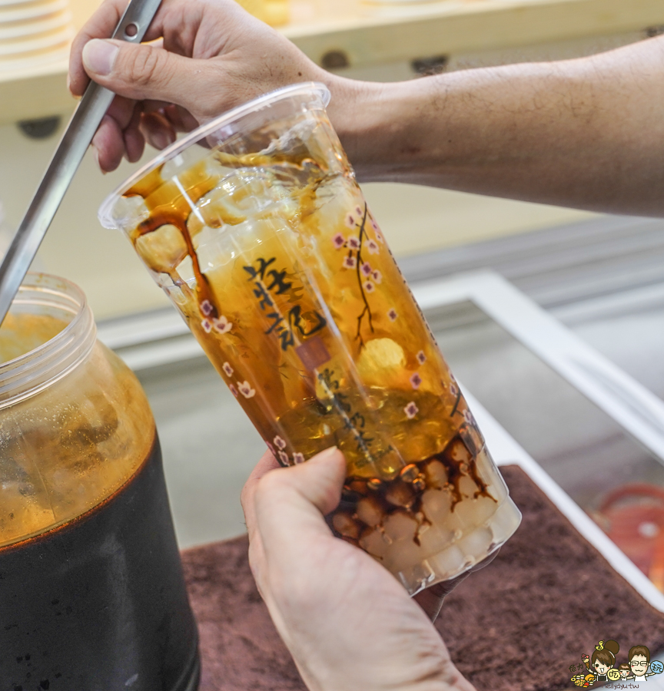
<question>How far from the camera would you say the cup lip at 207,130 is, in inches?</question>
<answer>Looks like 15 inches.</answer>
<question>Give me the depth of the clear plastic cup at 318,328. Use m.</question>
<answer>The camera is 0.38 meters from the clear plastic cup at 318,328.</answer>
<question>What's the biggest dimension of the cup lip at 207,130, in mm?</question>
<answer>Estimated 91 millimeters.</answer>
